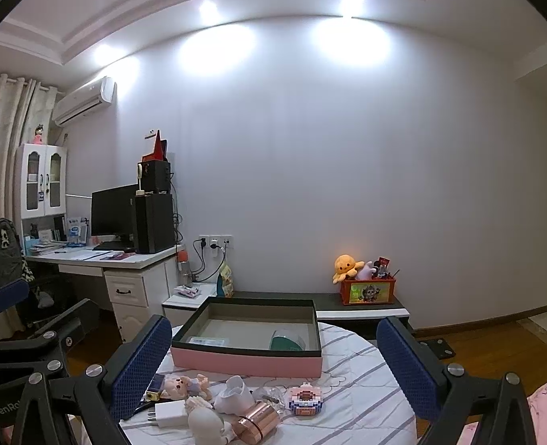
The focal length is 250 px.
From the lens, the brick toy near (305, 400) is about 10.8 inches away.
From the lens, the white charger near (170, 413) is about 9.3 inches away.
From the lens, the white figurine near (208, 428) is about 7.7 inches away.
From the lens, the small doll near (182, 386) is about 11.5 inches away.
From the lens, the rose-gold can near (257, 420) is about 8.9 inches away.
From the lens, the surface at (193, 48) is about 60.8 inches away.
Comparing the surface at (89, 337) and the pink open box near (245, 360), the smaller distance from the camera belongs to the pink open box near (245, 360).
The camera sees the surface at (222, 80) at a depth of 60.4 inches.
